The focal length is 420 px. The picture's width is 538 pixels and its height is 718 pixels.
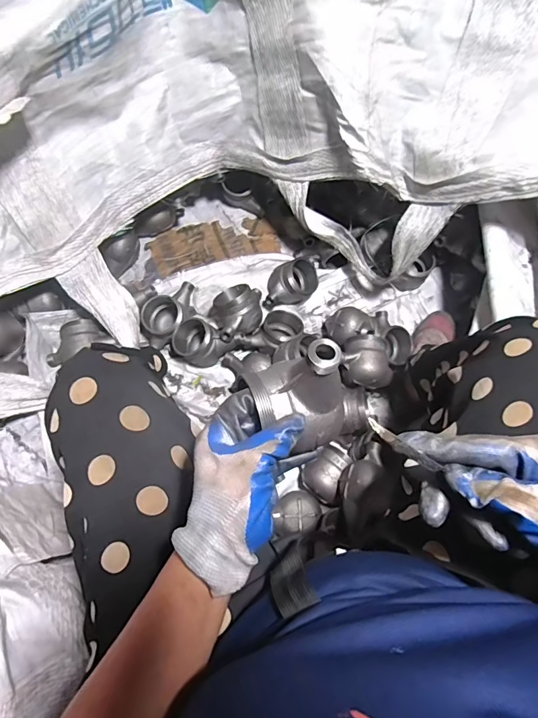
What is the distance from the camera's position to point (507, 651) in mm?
214

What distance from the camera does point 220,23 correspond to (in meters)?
0.702

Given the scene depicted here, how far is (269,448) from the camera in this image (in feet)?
1.010

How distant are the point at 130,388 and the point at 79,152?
1.815 feet

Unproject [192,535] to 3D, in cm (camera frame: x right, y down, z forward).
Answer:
(-5.2, 12.0, 28.8)

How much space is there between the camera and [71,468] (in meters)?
0.380

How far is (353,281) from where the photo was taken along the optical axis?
94.9cm

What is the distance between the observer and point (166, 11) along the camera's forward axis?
0.698 m

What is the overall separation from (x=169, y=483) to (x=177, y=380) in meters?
0.477

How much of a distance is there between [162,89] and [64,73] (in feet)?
0.599

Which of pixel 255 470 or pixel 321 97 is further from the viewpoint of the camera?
pixel 321 97

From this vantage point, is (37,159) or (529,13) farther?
(37,159)

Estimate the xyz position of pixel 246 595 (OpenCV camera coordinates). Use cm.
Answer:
(-2.0, 21.3, 38.1)

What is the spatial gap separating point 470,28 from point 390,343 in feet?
1.727

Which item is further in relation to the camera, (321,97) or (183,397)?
(183,397)

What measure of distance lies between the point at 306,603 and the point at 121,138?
79.9 cm

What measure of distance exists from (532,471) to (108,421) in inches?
13.18

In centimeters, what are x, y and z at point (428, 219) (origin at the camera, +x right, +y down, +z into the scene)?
(28.0, -24.5, 74.1)

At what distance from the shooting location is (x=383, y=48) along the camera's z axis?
0.653m

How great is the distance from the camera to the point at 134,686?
10.26 inches

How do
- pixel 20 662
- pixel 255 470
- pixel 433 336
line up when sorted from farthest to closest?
pixel 433 336, pixel 20 662, pixel 255 470

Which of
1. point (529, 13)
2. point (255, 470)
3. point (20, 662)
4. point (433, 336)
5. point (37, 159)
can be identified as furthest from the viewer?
point (433, 336)

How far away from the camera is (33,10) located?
0.550 meters
